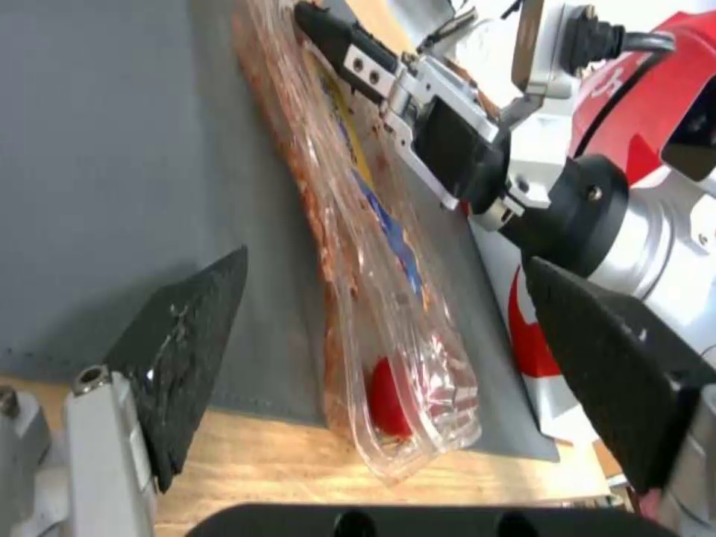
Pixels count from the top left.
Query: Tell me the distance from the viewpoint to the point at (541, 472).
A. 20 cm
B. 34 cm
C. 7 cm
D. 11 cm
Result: B
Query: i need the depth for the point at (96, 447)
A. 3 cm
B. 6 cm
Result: B
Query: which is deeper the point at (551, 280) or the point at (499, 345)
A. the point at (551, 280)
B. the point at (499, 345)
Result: B
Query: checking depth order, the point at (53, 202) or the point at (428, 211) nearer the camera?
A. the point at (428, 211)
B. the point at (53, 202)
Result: B
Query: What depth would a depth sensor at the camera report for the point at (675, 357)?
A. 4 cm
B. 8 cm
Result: B
